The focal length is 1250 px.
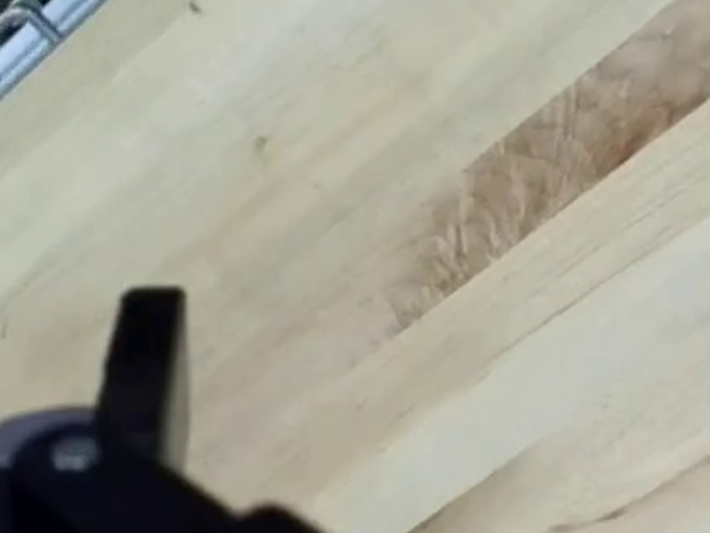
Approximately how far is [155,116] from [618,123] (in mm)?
193

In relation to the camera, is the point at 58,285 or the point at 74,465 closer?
the point at 74,465

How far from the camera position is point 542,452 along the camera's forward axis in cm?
58.9

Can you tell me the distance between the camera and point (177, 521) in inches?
4.05

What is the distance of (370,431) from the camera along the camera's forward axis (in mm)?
583

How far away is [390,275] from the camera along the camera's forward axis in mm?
550

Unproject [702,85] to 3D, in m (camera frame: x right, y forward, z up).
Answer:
(0.142, 0.516, 0.074)

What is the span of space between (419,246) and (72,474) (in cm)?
43.7

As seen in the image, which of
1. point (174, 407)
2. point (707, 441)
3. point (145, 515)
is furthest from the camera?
point (707, 441)

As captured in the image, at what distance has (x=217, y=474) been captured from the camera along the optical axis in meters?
0.593

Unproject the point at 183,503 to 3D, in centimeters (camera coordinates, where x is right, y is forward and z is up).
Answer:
(-1.5, 10.7, -2.0)

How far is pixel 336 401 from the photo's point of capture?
0.576m

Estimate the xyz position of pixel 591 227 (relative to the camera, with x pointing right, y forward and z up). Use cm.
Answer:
(10.1, 54.2, 1.7)

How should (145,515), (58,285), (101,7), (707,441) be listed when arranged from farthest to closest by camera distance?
(707,441) > (58,285) > (101,7) > (145,515)

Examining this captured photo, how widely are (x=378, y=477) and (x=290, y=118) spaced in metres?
0.182

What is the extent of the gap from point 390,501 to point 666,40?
0.248 meters

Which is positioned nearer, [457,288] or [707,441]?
[457,288]

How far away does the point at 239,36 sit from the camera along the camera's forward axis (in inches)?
19.87

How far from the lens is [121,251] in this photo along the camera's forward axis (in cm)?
54.3

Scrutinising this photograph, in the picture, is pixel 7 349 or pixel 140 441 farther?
pixel 7 349

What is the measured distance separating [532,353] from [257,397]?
12.6 centimetres

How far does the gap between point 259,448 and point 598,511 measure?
163 millimetres

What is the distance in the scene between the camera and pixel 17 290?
551 mm
